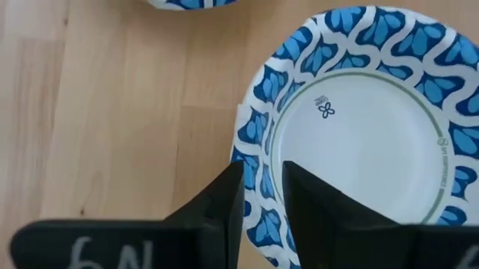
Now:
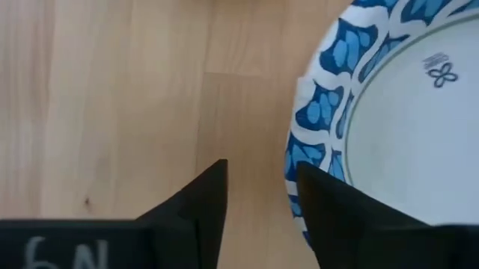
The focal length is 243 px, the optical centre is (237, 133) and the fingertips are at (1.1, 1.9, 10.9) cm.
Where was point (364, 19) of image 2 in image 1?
[280, 67]
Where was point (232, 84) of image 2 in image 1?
[203, 115]
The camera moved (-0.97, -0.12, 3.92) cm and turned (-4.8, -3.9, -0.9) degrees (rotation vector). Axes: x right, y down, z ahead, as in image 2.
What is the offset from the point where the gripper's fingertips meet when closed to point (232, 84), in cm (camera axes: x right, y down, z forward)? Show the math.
Match in image 1: (203, 115)
Lens distortion: small
Corrected for the turn = (203, 115) rotated by (4.8, 3.9, 0.9) degrees = (220, 94)
Disparity in x = 220 - 232 = -12 px
Pixels from centre = 220 - 237 = -17 px
Depth = (focal length · move right - pixels from centre · move ahead) / disparity = (243 · (-0.97) - (-17) · 3.92) / (-12) = (-235.71 - (-66.64)) / (-12) = -169.07 / (-12) = 14.1 cm
Right of the camera = (x - centre x) · depth / focal length = (232 - 237) · 14.1 / 243 = -0.3 cm
Down from the camera = (y - centre y) · depth / focal length = (84 - 133) · 14.1 / 243 = -2.8 cm
From the fingertips = (right, down, depth) - fingertips = (-0.3, -2.8, 14.1) - (1.1, 1.9, 10.9) = (-1.4, -4.7, 3.2) cm
Would closing now pinch that exact spot? no
